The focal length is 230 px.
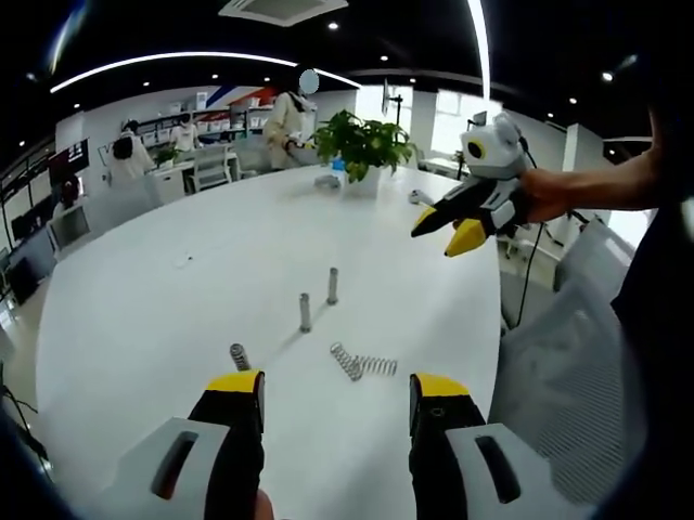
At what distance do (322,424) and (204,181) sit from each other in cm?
312.3

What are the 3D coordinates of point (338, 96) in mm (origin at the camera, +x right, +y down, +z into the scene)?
(-60, -4792, 5045)

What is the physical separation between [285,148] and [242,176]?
2.981ft

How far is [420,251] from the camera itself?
507 mm

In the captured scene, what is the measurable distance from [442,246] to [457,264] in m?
0.086

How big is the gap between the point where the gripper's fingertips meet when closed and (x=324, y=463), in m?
0.129

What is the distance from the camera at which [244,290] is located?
355mm

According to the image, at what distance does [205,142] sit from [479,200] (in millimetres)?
5744

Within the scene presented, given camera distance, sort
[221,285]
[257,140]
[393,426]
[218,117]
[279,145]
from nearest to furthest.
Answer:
1. [393,426]
2. [221,285]
3. [279,145]
4. [257,140]
5. [218,117]

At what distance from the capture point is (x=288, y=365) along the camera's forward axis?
0.249 metres

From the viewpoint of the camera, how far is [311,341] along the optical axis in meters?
0.283

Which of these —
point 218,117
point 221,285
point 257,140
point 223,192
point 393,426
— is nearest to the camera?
point 393,426

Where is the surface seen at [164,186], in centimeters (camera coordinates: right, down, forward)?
(-208.9, -98.0, 198.6)

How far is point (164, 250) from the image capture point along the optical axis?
0.449 m

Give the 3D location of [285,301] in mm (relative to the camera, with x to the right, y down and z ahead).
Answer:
(-85, 49, 343)

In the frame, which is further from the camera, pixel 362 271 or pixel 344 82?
pixel 344 82

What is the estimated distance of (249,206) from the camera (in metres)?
0.714

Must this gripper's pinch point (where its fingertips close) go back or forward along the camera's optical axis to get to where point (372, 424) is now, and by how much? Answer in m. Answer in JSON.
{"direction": "forward", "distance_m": 0.078}

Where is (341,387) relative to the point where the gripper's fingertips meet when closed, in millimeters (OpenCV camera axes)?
(-4, 72, 115)

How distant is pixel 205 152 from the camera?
2.240 metres

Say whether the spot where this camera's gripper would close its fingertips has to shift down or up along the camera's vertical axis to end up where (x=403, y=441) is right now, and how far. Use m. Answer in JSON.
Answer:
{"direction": "down", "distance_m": 0.113}

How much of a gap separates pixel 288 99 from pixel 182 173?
1895 millimetres

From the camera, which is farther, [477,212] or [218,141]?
[218,141]

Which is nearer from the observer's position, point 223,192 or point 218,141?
point 223,192

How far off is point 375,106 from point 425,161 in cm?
317.3

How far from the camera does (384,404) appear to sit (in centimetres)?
21.3

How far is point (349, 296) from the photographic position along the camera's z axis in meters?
0.363
